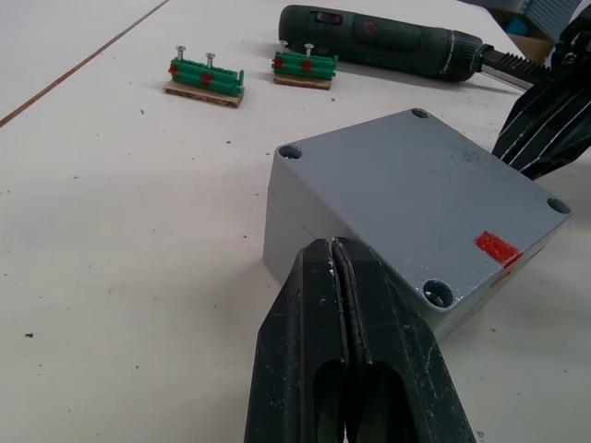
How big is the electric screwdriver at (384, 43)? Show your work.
Actual size: about 15.8 cm
Opposite edges: (279, 25), (471, 59)
Size in the image = sqrt((471 - 279)^2 + (59 - 25)^2) = 195 px
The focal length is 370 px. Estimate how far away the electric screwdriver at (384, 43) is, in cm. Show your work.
Depth = focal length * actual size / size in the image = 370 * 15.8 / 195 = 30.0 cm
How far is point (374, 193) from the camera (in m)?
0.109
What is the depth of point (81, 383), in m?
0.109
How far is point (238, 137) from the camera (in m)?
0.208
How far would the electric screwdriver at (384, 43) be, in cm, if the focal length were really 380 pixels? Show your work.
Depth = focal length * actual size / size in the image = 380 * 15.8 / 195 = 30.8 cm
